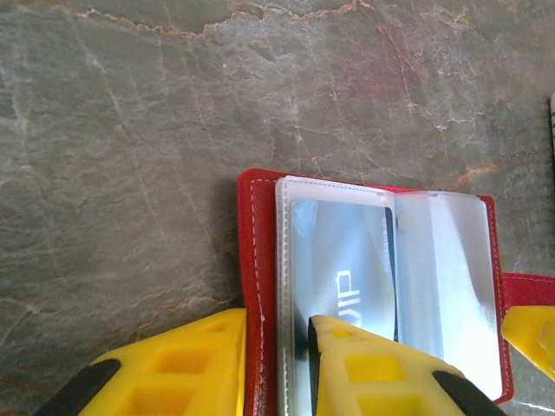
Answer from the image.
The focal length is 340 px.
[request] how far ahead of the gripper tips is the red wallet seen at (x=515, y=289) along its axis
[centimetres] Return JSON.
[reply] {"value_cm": 6.8}
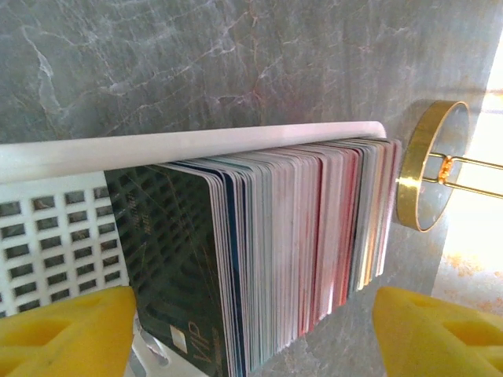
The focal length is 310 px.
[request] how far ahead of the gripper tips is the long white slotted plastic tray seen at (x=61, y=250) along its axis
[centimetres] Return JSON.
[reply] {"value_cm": 2.1}
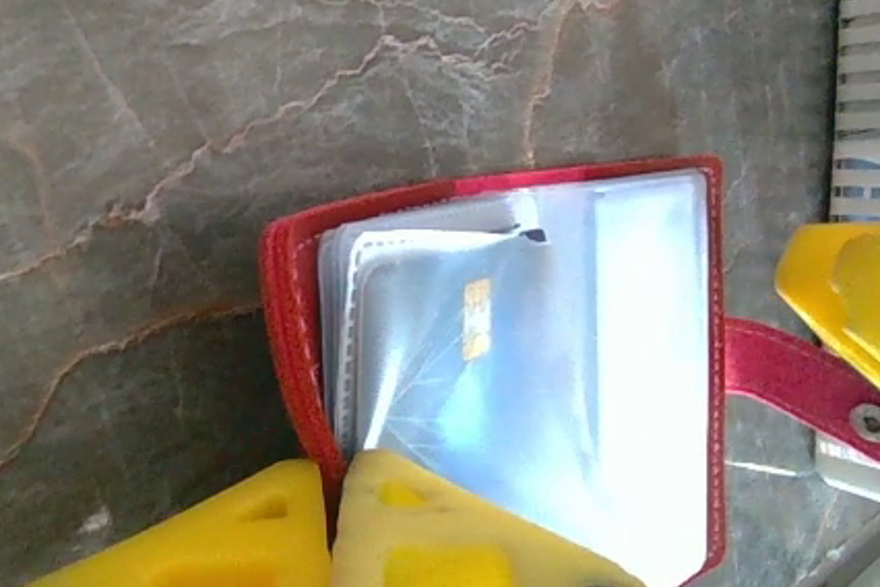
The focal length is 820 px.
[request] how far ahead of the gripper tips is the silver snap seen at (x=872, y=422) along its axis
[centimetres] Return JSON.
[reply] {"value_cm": 6.6}
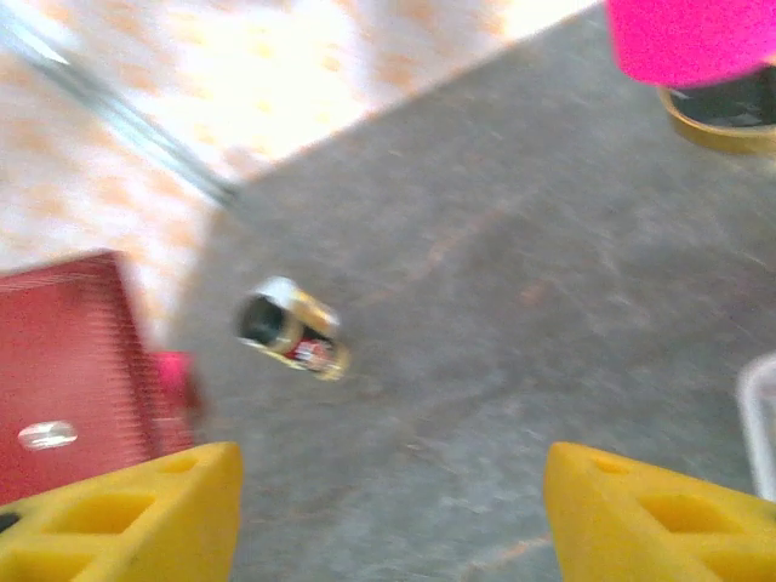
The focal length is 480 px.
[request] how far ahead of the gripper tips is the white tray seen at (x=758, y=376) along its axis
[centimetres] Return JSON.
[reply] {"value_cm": 11.2}
